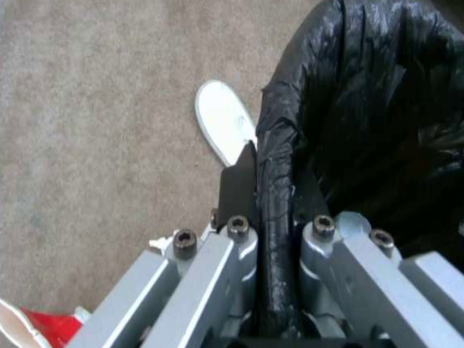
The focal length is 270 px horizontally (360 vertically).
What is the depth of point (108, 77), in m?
0.572
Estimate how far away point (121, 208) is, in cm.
45.6
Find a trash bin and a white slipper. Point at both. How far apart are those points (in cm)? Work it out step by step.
Trash bin: pixel (381, 100), depth ≈ 15.2 cm
White slipper: pixel (226, 123), depth ≈ 54.7 cm
Gap across the image ≈ 11.3 cm
Depth gap = 54.7 − 15.2 = 39.5 cm
Straight-line distance = √(gap across the image² + depth gap²) = √(11.3² + 39.5²) = 41.1 cm
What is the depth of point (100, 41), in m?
0.613
